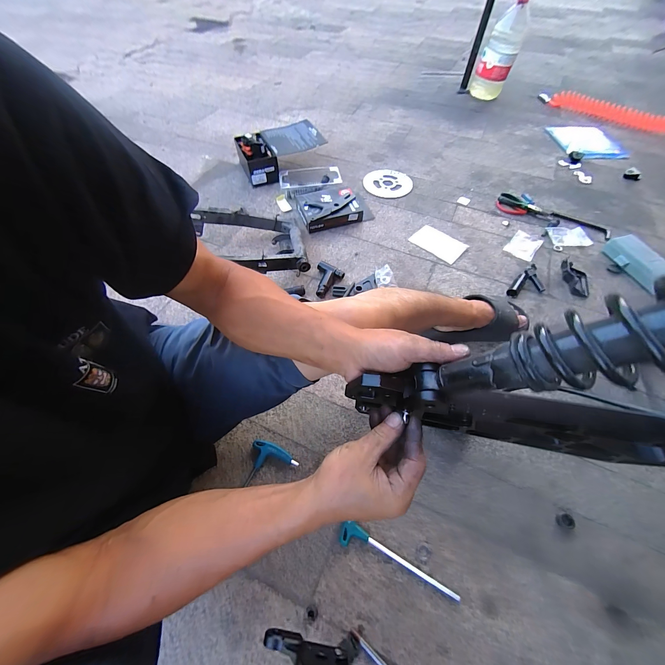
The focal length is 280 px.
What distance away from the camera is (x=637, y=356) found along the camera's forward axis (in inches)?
6.10

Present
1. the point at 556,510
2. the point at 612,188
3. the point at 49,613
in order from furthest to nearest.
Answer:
the point at 612,188
the point at 556,510
the point at 49,613

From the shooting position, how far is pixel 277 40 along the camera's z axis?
1614mm

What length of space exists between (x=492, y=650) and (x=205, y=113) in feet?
5.864

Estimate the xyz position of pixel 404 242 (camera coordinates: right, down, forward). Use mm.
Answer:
(214, -268, 835)

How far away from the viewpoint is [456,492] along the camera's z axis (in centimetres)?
49.4

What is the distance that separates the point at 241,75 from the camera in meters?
1.415

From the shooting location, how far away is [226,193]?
3.118 feet

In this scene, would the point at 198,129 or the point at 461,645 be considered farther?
the point at 198,129

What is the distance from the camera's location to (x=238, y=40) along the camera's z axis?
1.629 m

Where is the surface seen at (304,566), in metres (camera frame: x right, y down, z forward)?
(-0.045, 0.372, 0.444)

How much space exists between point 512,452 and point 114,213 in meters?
0.668

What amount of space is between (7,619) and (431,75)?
7.182 feet

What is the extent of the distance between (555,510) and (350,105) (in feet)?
5.273

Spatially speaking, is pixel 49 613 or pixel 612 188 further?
pixel 612 188

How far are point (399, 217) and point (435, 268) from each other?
23.0 centimetres

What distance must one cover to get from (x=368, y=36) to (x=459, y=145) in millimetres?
1329

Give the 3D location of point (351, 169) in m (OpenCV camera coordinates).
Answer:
(0.068, -0.590, 1.012)

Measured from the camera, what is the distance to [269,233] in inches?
32.88

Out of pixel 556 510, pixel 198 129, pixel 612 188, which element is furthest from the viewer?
pixel 198 129

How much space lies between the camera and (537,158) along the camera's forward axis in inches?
42.31

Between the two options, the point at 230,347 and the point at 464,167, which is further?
the point at 464,167

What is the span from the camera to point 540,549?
0.451 metres
